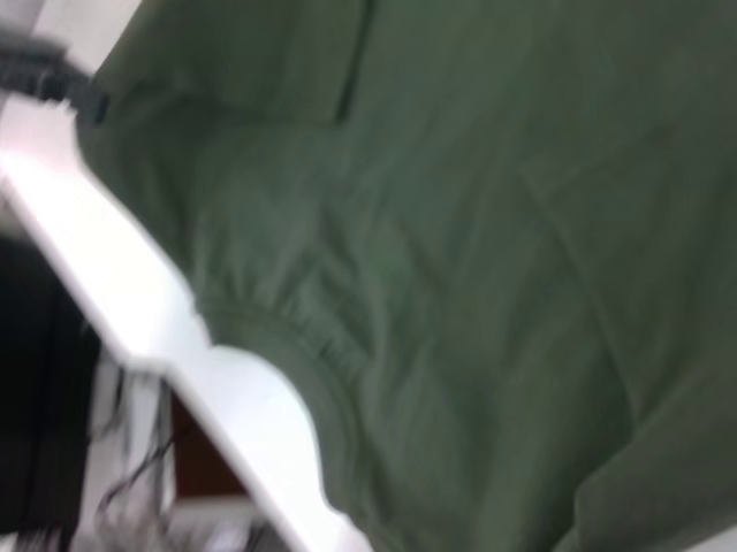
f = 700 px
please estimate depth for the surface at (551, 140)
Relative to the camera, the surface at (551, 140) sits at a depth of 28.6 cm.
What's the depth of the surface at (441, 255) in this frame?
As far as I can tell, the surface at (441, 255) is 30.8 cm from the camera.
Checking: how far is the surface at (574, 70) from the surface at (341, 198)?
The surface at (574, 70) and the surface at (341, 198) sit about 13.1 cm from each other.
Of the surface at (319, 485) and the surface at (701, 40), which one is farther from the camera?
Of the surface at (701, 40) and the surface at (319, 485), the camera is farther from the surface at (319, 485).
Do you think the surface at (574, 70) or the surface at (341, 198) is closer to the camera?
From the camera's viewpoint, the closer of the surface at (574, 70) and the surface at (341, 198) is the surface at (574, 70).
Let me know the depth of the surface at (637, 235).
The depth of the surface at (637, 235) is 25.4 cm.
